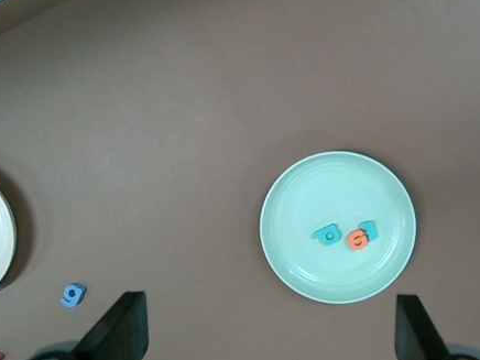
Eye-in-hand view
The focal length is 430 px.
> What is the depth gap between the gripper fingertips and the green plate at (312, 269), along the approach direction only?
~39.2 cm
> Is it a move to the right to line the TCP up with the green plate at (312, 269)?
yes
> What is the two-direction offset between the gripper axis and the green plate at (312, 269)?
2.7 cm right and 14.7 cm down
